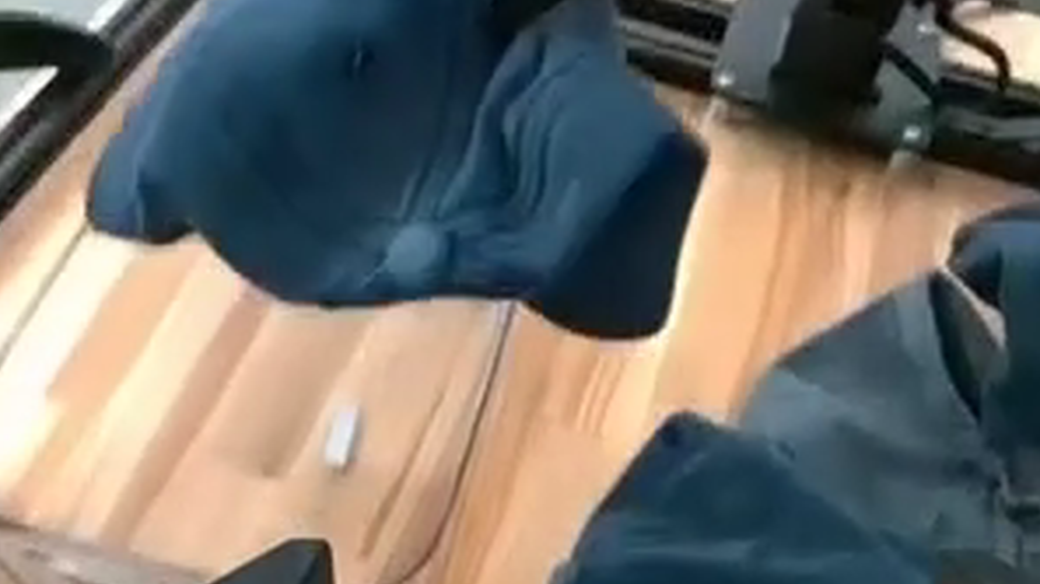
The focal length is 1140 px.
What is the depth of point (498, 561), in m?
0.47
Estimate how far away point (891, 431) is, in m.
0.52
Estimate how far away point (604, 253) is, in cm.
30.4
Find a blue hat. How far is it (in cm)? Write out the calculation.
Pixel: (397, 159)
Edges: (191, 23), (703, 154)
Size in pixels = √((703 - 191)² + (154 - 23)²) = 528 px
True size ≈ 14.7 cm
Depth = focal length × true size / size in pixels = 1140 × 14.7 / 528 = 31.7 cm
